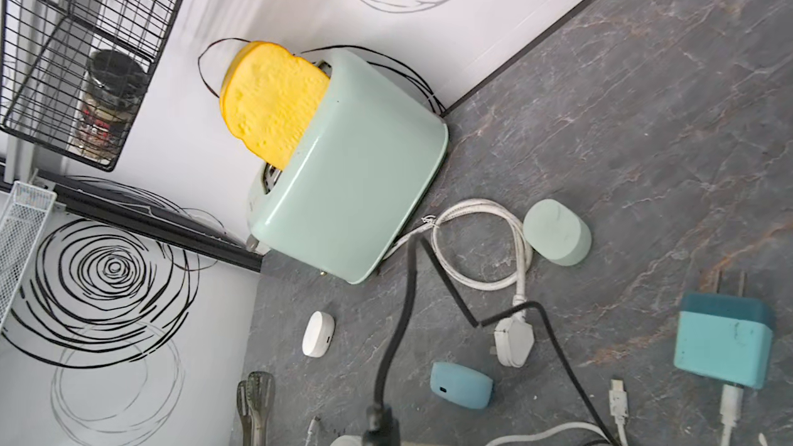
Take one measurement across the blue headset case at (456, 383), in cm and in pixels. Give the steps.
Physical size: about 5.7 cm
Edge pixels: (430, 375), (492, 396)
Size in pixels = sqrt((492 - 430)^2 + (396 - 375)^2) = 65 px
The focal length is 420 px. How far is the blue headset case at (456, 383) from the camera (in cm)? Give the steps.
Distance from the camera = focal length * physical size / size in pixels = 420 * 5.7 / 65 = 36.8 cm
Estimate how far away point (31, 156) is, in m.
0.664
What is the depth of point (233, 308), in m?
0.897
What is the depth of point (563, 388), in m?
0.334
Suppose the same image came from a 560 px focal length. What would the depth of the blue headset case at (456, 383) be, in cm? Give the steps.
Distance from the camera = focal length * physical size / size in pixels = 560 * 5.7 / 65 = 49.1 cm
